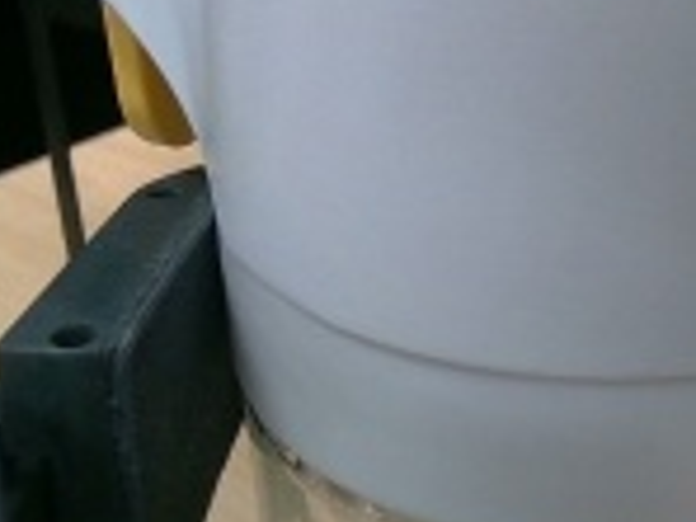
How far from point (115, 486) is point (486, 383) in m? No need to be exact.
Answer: 0.03 m
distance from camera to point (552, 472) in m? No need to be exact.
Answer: 0.07 m
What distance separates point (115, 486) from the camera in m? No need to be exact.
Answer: 0.07 m
